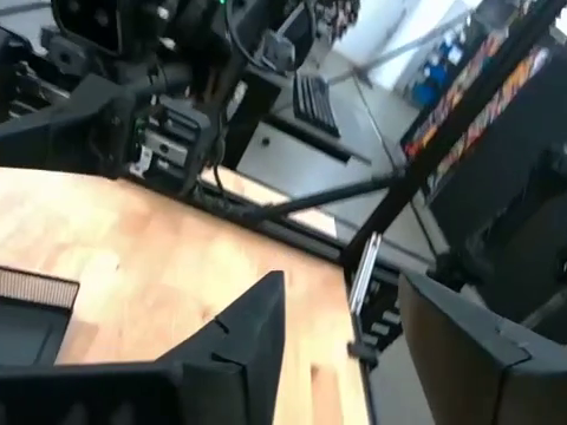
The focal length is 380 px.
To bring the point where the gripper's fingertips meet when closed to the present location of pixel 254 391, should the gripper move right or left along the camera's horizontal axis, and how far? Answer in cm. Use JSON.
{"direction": "left", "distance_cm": 2.3}

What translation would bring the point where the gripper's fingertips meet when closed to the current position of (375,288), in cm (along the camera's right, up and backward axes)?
(17.8, -14.2, -69.5)

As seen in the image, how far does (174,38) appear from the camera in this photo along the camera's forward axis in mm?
299

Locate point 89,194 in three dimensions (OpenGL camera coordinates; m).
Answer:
(-0.291, 0.027, -0.594)

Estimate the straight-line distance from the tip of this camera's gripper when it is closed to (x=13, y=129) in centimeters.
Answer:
17.8

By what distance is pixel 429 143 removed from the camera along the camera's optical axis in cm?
62.7

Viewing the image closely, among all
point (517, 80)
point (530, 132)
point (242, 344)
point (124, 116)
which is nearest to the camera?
point (242, 344)

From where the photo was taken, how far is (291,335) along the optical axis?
57.2cm

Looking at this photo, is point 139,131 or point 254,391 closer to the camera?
point 254,391

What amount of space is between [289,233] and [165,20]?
1.727ft

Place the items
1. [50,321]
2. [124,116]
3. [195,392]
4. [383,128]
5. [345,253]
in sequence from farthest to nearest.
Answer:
1. [383,128]
2. [345,253]
3. [50,321]
4. [124,116]
5. [195,392]

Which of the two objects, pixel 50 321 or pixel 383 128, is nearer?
pixel 50 321

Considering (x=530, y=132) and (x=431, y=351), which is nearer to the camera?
(x=431, y=351)

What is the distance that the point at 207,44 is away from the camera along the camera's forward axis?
1.043 ft

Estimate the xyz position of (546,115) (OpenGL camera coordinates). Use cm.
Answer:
(204.2, 75.7, -282.6)

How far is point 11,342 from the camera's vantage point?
1.257ft

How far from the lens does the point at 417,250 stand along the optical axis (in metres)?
3.035

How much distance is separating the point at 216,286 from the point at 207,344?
0.524m

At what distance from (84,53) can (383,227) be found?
57.8cm

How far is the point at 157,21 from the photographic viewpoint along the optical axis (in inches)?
9.85

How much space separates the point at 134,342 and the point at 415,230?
3180 millimetres

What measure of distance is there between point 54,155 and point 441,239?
3.448 metres

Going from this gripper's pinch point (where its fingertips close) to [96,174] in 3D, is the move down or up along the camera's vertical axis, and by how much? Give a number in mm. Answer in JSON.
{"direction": "up", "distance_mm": 44}

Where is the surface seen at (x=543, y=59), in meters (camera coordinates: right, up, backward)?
(2.178, 1.280, -3.044)

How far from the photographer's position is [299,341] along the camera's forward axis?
0.569 meters

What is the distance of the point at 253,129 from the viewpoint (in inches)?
43.67

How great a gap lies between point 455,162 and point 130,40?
372.2cm
